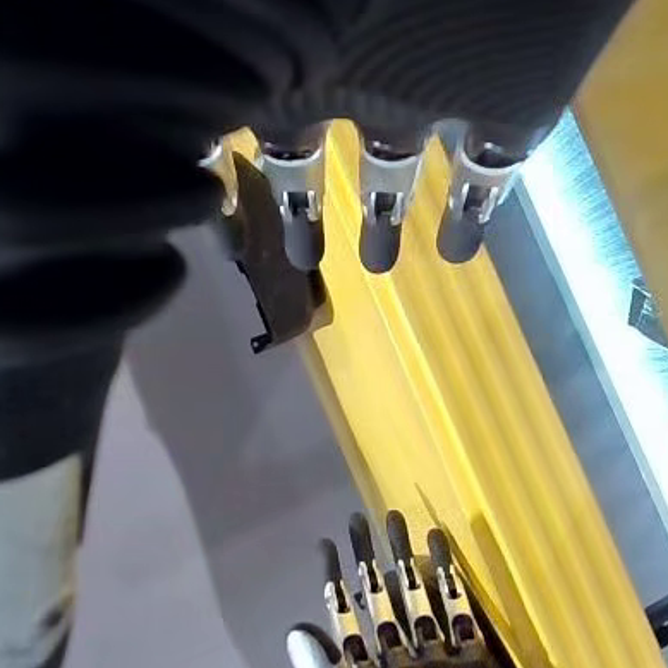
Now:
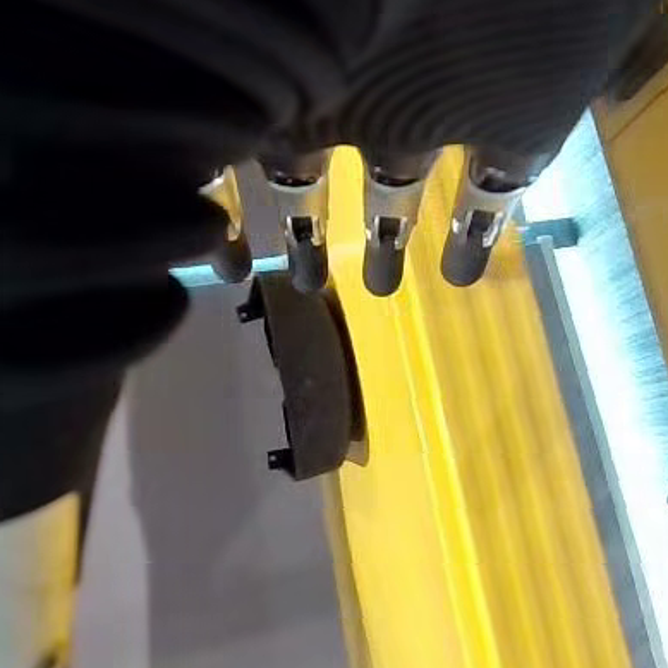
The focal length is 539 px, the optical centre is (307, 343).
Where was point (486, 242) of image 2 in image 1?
moved
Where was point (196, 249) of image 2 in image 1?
on the gripper
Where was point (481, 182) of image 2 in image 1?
on the gripper
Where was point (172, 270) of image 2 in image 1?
on the gripper
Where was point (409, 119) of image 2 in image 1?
on the gripper
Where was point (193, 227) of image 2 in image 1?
on the gripper
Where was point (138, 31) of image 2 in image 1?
on the gripper
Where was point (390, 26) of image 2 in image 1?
on the gripper
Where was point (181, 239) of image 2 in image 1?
on the gripper
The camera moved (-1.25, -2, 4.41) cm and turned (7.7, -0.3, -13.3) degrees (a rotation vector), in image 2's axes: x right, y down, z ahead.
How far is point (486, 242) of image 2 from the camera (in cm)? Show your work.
In image 1: it moved, so can't triangulate
Depth ~ 14.3 cm
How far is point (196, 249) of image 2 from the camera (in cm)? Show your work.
In image 1: it moves with the camera, so can't triangulate
Depth ~ 7.2 cm
